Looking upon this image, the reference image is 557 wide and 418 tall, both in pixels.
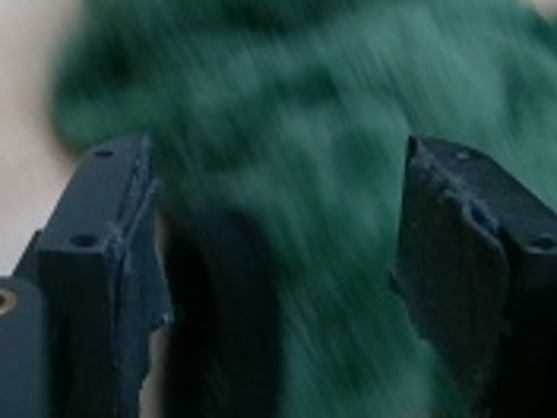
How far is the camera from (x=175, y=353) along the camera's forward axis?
0.392 ft

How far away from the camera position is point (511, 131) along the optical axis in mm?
154

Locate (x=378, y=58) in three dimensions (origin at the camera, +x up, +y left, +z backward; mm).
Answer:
(34, -22, -155)

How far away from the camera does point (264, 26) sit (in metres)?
0.159

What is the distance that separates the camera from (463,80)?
0.508ft

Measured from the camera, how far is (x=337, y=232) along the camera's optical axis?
0.136 m

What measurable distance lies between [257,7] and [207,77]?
0.083ft

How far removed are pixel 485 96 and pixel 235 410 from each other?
0.089m

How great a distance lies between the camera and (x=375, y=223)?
14.0 centimetres

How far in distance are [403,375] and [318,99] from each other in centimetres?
5.9

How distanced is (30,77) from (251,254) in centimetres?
7.2

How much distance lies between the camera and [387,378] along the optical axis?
0.440 ft

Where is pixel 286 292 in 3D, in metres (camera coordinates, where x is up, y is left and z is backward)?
(-0.015, -0.001, -0.129)

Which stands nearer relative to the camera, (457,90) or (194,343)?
(194,343)

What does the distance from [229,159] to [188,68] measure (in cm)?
2.4

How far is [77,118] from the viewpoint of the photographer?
0.479 ft

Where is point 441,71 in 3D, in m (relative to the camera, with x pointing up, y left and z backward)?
(0.031, -0.036, -0.155)

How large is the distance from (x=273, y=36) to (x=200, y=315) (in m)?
0.071

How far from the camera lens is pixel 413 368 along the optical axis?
0.137 m
